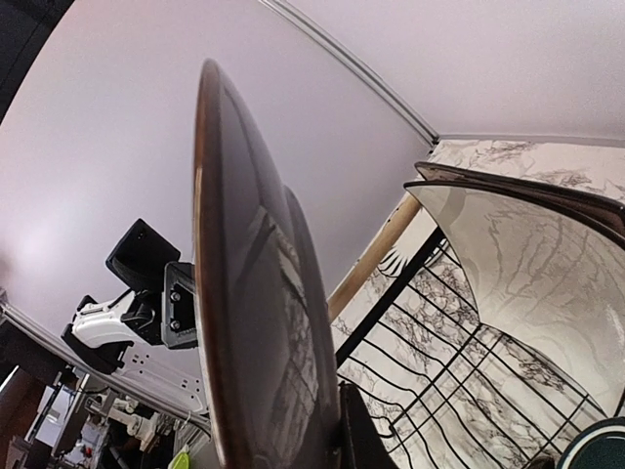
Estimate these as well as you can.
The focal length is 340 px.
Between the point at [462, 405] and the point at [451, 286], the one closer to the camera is the point at [462, 405].
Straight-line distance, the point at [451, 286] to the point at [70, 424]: 1.159 meters.
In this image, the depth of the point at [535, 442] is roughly 0.237 meters.
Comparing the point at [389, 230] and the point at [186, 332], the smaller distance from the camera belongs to the point at [186, 332].
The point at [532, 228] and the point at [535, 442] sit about 0.243 meters from each other.
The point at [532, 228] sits 0.171 meters from the camera.
